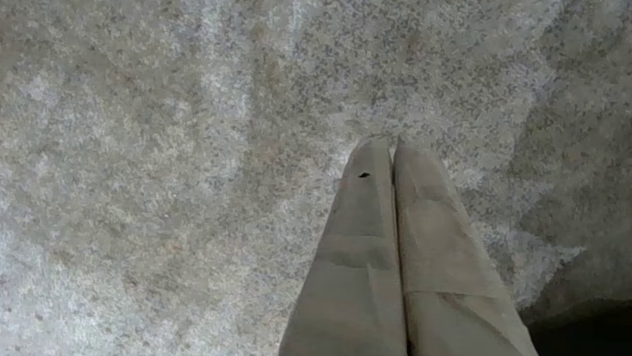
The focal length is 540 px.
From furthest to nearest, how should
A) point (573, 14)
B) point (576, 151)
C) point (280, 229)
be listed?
point (280, 229), point (576, 151), point (573, 14)

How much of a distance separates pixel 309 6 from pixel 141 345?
1.220 ft

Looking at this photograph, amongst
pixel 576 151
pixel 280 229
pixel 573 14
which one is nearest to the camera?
pixel 573 14

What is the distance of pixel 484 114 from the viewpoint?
0.418 meters

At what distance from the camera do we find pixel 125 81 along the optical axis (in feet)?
1.433

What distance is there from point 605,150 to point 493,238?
11.6cm

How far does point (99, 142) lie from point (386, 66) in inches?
9.75

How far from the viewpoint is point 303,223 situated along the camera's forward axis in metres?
0.474

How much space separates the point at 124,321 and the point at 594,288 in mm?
445

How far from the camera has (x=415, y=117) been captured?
0.425 meters

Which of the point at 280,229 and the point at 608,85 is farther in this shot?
the point at 280,229

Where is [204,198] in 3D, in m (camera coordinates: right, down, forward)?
(-0.096, 0.018, 0.472)

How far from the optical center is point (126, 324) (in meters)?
0.537

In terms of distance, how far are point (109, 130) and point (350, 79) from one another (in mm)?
205

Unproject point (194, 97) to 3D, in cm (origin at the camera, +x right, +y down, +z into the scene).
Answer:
(-9.7, -6.5, 43.6)

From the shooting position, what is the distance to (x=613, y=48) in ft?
1.274

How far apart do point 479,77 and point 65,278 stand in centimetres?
41.9

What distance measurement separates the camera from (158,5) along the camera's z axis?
1.345ft

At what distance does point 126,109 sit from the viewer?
1.465 feet

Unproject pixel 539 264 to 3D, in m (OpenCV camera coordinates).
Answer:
(0.198, 0.077, 0.467)

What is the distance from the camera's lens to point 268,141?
445mm

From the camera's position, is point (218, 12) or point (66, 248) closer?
point (218, 12)

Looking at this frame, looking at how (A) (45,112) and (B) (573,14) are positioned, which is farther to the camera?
(A) (45,112)
